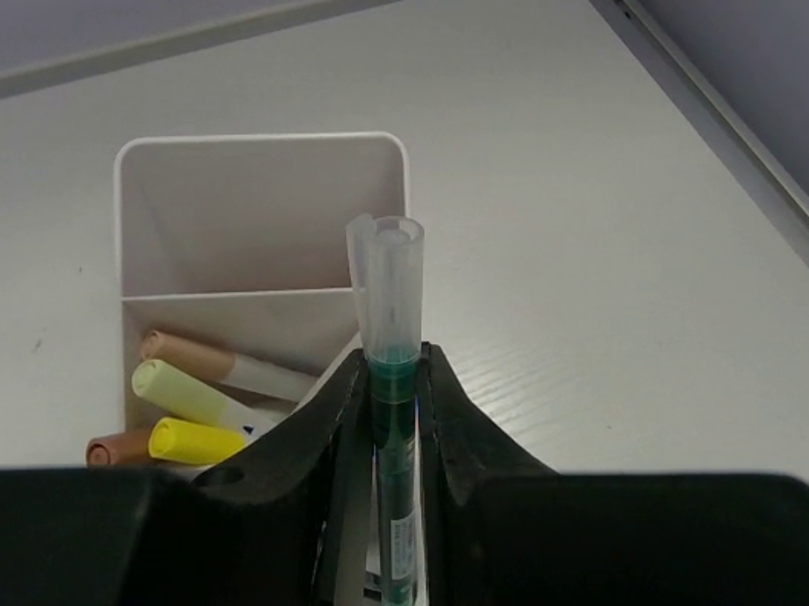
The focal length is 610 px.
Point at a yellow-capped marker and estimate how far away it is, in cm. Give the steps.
Location: (181, 441)
Edges: (194, 463), (201, 426)
Size in the image = sqrt((201 - 194)^2 + (463 - 426)^2) = 38 px
Real size ≈ 1.1 cm
Distance = focal length * real size / size in the image = 610 * 1.1 / 38 = 17.7 cm
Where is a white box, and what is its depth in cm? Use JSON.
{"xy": [229, 222], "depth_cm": 22.5}
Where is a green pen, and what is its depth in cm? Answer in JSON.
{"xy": [382, 245], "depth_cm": 11.7}
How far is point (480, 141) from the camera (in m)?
0.38
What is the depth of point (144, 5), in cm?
41.2
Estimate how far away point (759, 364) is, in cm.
31.4
